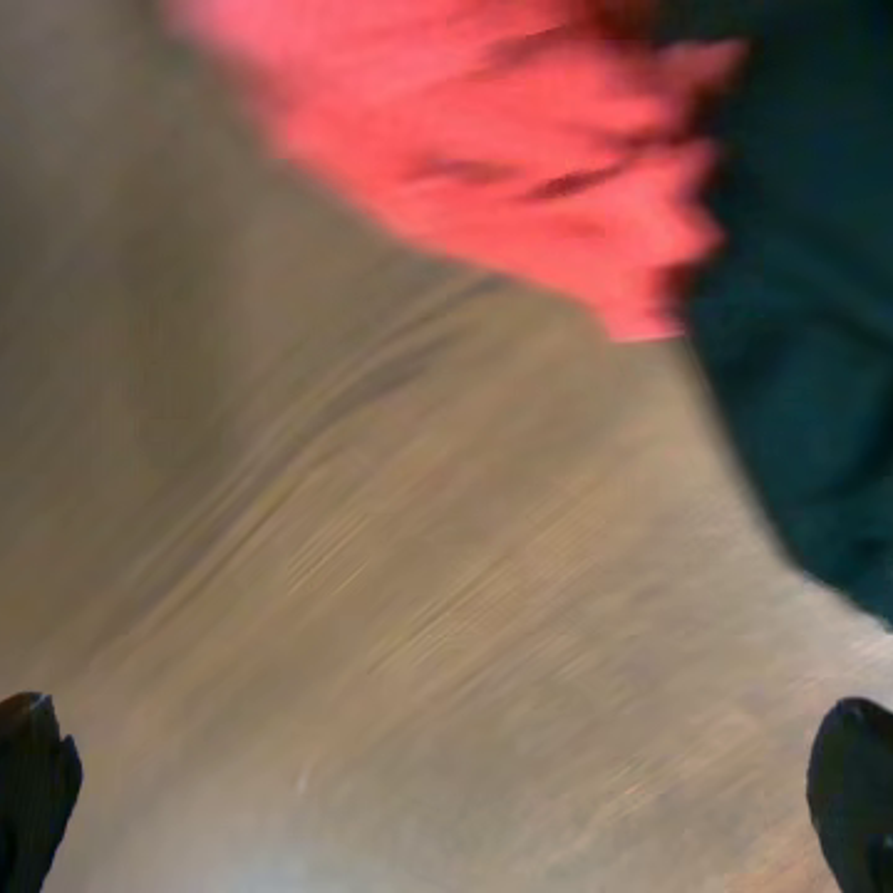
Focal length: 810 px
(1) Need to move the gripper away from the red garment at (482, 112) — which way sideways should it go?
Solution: left
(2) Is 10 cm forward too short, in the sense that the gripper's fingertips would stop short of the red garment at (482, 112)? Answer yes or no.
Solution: Yes
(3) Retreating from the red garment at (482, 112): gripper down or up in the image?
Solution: down
